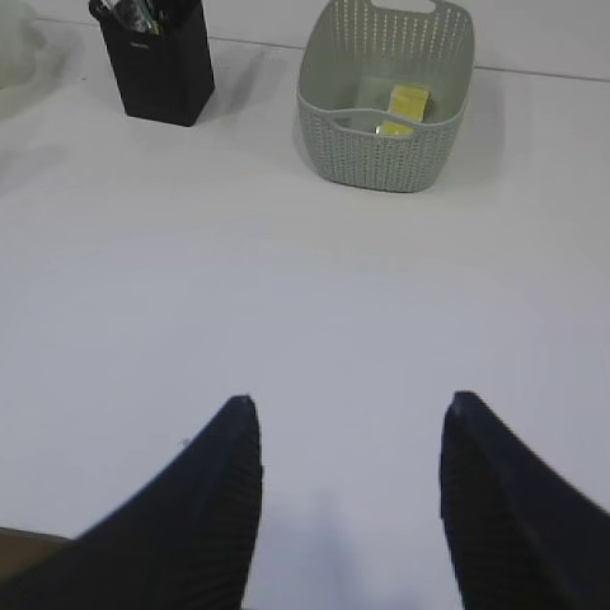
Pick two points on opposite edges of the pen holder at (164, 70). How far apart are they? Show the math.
Real size: about 9.4 cm
Edges: (117, 80), (210, 60)
Apparent size = sqrt((210 - 117)^2 + (80 - 60)^2) = 95 px
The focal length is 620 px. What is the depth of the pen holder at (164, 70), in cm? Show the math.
Depth = focal length * real size / apparent size = 620 * 9.4 / 95 = 61.3 cm
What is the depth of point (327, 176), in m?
0.601
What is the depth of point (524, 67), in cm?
73.3
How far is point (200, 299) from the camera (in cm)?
51.5
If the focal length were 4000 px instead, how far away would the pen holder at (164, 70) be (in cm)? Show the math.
Depth = focal length * real size / apparent size = 4000 * 9.4 / 95 = 395.8 cm
